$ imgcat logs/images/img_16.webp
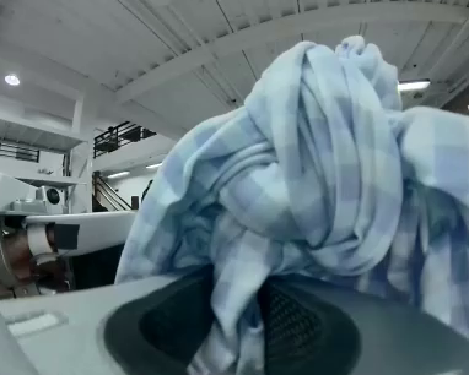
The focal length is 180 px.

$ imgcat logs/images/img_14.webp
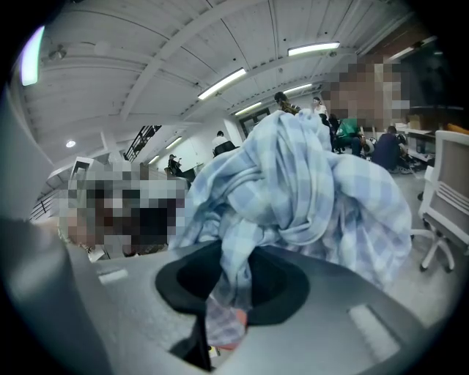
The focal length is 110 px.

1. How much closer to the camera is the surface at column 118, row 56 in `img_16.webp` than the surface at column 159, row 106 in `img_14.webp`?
1.8 ft
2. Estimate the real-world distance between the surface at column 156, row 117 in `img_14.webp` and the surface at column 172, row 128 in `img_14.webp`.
approx. 5.1 ft
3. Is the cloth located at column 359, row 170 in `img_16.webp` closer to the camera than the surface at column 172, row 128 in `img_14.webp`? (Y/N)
Y
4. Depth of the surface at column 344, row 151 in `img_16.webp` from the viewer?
approx. 0.2 ft
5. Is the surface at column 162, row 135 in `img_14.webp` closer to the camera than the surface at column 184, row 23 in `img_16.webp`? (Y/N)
N
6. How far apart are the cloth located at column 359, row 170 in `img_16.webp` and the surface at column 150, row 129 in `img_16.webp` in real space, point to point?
approx. 12.4 ft
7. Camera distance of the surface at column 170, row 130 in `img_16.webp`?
approx. 12.4 ft
